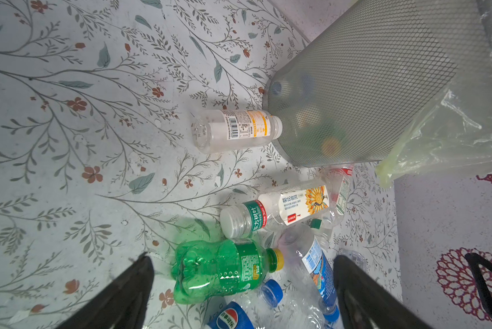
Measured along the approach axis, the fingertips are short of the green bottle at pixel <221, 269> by 8 cm.
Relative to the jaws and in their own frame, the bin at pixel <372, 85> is 16 cm right, 6 cm up and 18 cm forward.
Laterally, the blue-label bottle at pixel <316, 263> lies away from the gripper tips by 11 cm right.
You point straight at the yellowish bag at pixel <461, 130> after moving 21 cm right and 3 cm up.
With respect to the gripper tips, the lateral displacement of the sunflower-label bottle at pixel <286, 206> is 7 cm right.
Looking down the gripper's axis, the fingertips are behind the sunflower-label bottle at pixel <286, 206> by 17 cm.
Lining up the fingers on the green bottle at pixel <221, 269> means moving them 3 cm left and 12 cm down.
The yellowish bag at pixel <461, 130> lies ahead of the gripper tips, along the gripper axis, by 11 cm.
